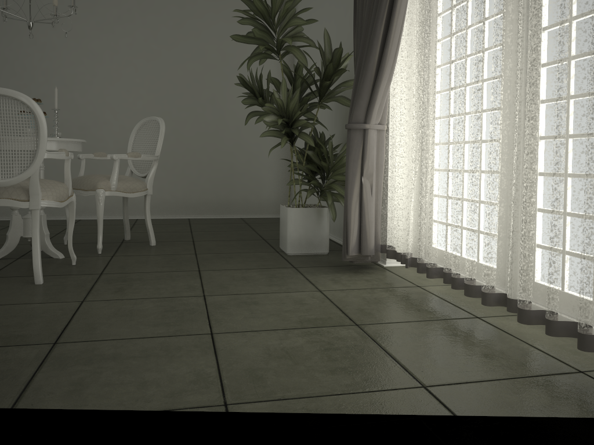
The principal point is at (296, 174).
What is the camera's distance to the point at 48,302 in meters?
2.47

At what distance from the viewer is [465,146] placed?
241cm

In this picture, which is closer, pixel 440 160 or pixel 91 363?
pixel 91 363

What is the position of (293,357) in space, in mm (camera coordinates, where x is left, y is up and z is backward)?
(13, -654, -1827)

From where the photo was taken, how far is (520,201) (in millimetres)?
2054

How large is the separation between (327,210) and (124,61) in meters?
3.40

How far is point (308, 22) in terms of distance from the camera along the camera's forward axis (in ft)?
12.4

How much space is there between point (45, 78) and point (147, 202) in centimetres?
261

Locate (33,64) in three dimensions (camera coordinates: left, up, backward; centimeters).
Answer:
(293, 122, -569)

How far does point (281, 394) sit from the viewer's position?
5.03 ft

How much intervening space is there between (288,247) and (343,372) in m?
2.13

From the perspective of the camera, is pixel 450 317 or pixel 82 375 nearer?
pixel 82 375

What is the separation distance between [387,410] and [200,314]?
111 cm

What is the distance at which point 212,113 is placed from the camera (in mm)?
6146

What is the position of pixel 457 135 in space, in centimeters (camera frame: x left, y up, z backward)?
(-76, 18, -243)

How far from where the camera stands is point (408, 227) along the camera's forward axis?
3032 millimetres

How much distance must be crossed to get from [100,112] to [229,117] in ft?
4.82

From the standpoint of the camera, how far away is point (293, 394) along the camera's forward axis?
1533 millimetres

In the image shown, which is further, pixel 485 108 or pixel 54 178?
pixel 54 178

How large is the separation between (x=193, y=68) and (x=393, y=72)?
11.8 feet

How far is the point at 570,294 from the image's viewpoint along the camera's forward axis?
1.79 m

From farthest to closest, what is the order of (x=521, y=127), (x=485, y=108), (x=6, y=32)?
(x=6, y=32), (x=485, y=108), (x=521, y=127)

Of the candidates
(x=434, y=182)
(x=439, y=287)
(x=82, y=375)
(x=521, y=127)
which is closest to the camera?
(x=82, y=375)
